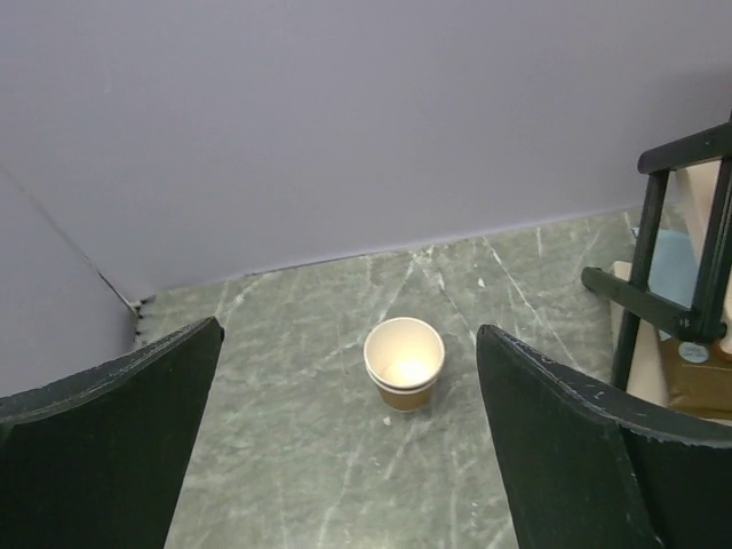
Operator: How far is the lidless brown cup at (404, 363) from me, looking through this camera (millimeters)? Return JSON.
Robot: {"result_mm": 500}
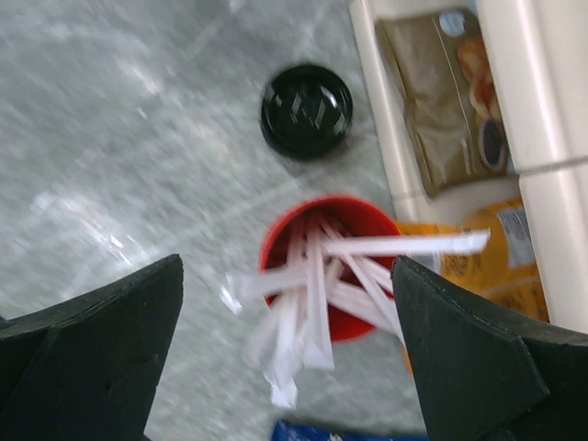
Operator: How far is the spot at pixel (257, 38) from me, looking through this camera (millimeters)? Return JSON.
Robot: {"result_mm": 407}
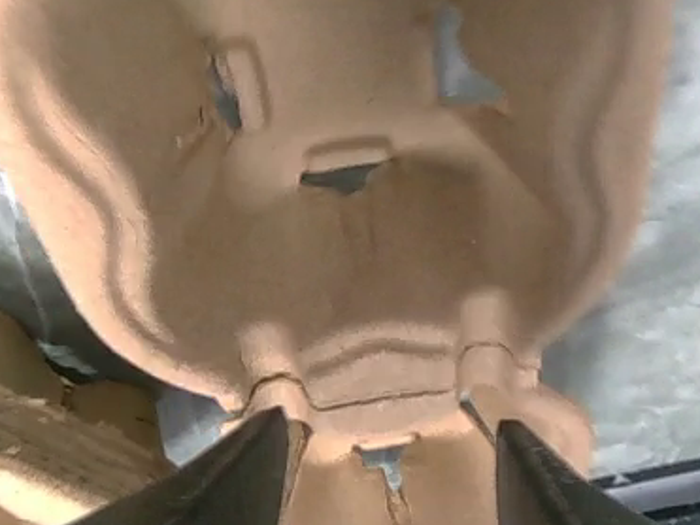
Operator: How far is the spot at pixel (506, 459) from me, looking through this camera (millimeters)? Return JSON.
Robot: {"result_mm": 122}
